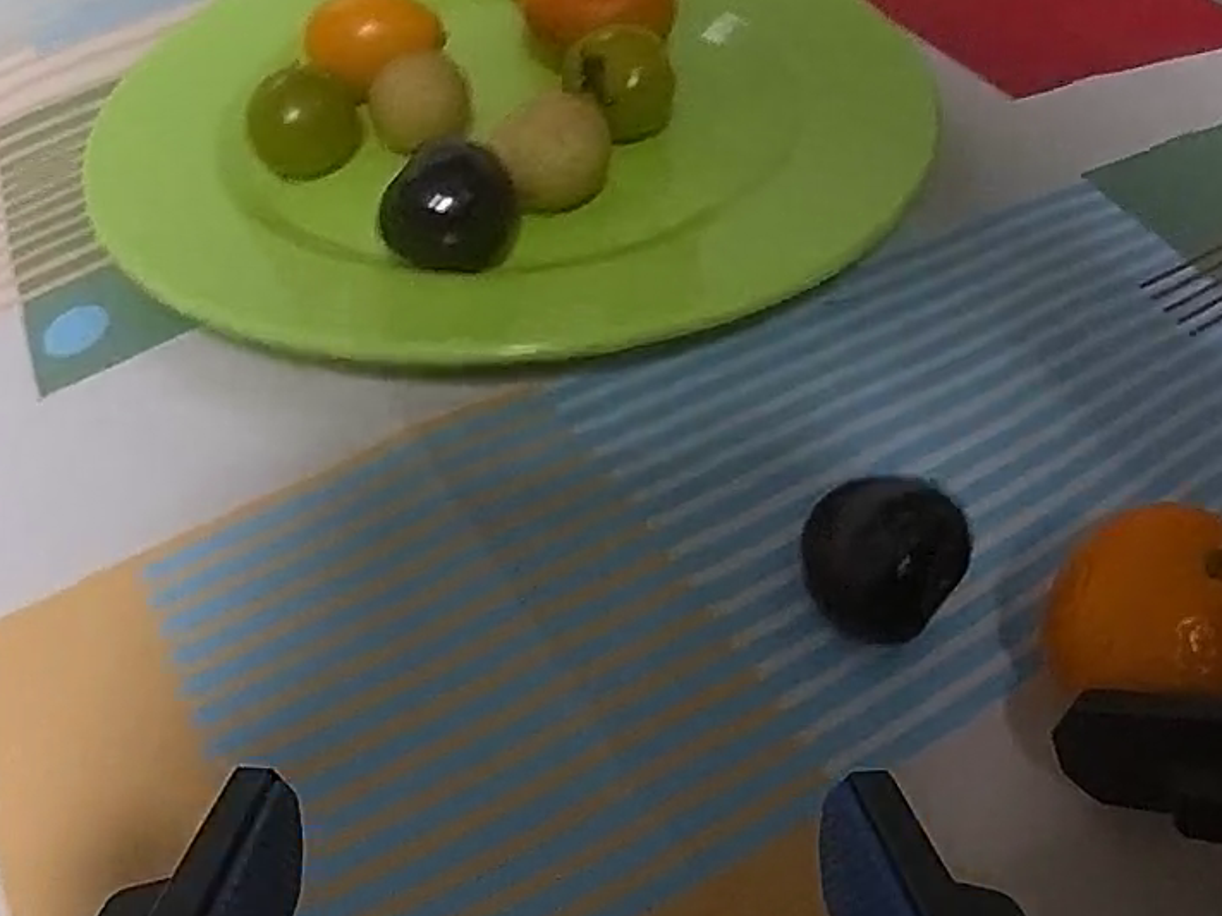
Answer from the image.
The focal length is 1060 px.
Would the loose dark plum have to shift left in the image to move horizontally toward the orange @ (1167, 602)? No.
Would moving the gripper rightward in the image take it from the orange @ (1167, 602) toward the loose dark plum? No.
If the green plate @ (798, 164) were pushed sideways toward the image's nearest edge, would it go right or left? Right.
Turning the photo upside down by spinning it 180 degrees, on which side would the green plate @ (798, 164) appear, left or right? Left.
